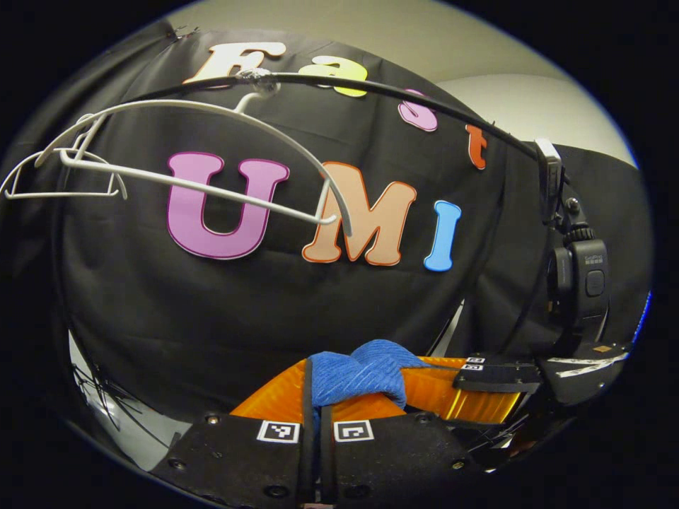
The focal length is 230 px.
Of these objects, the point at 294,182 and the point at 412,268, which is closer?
the point at 294,182

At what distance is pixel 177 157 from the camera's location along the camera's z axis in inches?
15.68

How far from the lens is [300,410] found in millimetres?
78

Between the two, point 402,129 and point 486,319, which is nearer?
point 402,129

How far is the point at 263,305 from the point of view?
1.833 feet

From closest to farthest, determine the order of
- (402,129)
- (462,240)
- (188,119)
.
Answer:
(188,119), (402,129), (462,240)

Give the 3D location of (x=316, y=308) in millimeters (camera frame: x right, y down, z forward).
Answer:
(-62, 172, 612)

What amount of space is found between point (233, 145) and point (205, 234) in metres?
0.261

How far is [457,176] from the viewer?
28.08 inches

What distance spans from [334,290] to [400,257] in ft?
0.750

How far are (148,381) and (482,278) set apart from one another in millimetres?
1305

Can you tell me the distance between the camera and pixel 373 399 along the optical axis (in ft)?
0.312

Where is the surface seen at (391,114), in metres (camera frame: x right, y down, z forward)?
(0.180, -0.509, 0.583)

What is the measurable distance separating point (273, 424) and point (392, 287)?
0.638 metres

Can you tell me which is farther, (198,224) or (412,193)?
(412,193)

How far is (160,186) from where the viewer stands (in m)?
0.404

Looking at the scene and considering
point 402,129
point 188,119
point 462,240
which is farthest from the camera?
point 462,240

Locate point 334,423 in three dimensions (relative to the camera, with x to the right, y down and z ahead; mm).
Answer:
(0, 76, 66)

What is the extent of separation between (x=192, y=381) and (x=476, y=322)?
1.050 meters

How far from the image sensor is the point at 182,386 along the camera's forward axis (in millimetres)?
501

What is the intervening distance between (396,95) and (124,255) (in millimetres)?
672

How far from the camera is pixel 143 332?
1.380 ft

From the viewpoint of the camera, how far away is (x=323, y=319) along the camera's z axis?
623 mm
